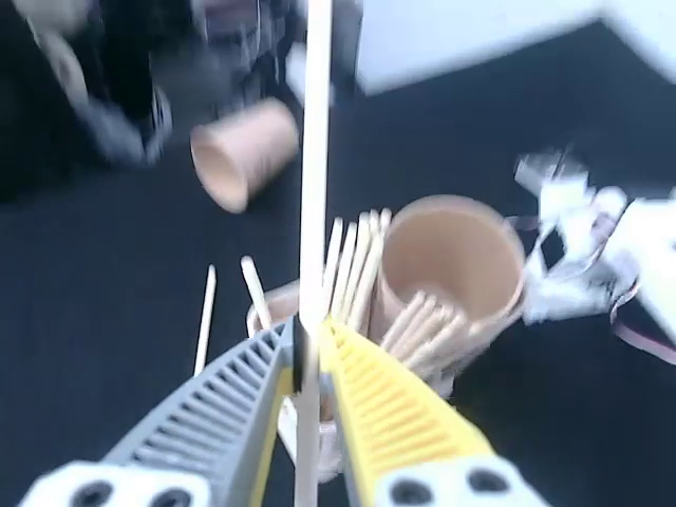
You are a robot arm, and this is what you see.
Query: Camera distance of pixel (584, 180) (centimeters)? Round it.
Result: Approximately 52 cm
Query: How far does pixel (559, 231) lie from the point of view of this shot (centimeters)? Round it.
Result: Approximately 48 cm
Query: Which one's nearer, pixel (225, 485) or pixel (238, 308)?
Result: Pixel (225, 485)
